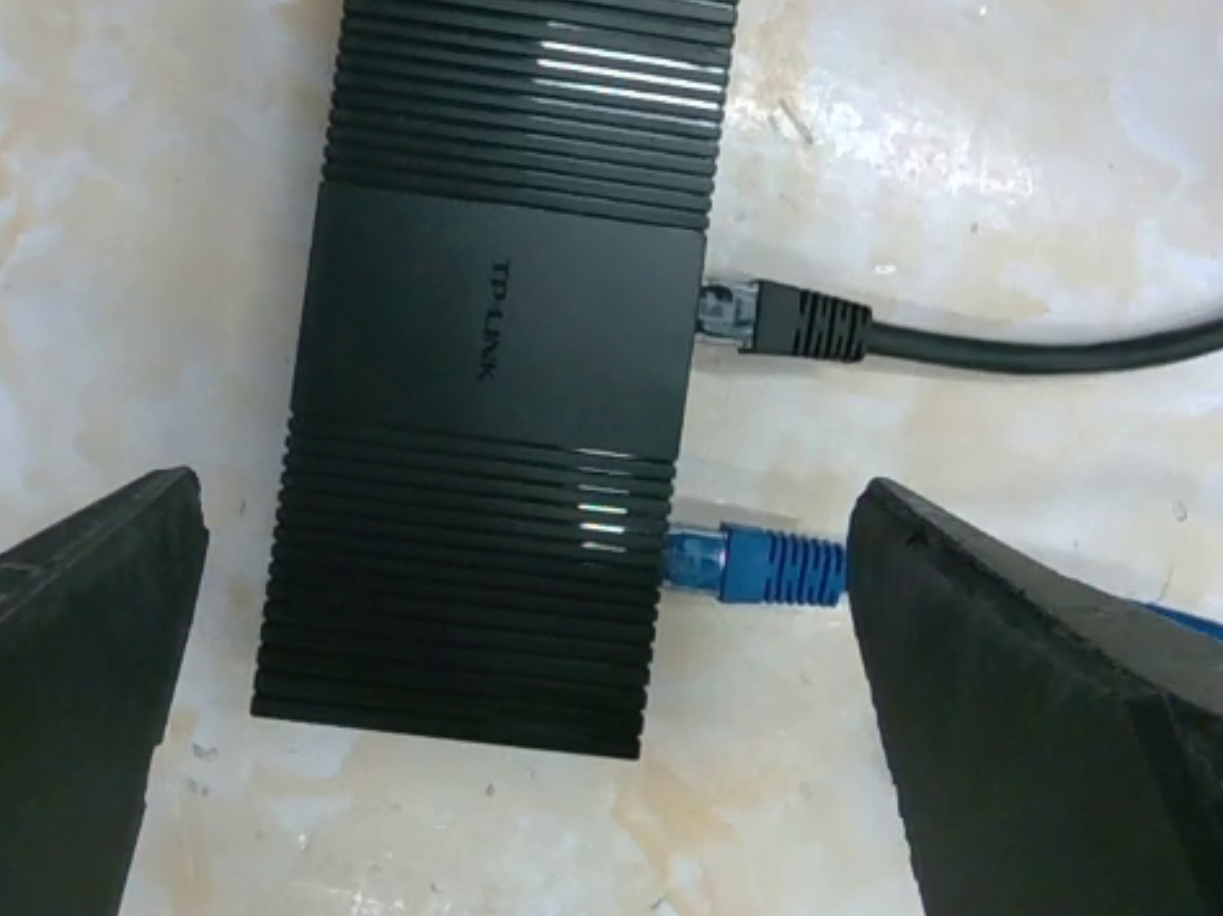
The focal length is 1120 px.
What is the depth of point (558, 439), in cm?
18.5
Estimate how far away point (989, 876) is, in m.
0.104
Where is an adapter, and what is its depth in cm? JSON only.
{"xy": [537, 16], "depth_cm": 18.4}
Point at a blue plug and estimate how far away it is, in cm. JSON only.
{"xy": [765, 568], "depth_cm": 19.6}
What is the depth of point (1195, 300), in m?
0.218
